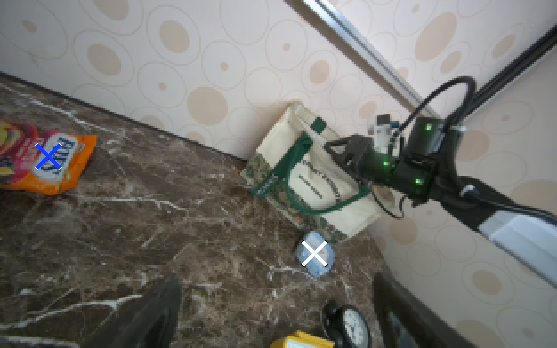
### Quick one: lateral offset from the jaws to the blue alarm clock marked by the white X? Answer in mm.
right: 99 mm

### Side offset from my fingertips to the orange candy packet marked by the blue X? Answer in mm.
left: 354 mm

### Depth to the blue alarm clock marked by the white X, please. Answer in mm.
498 mm

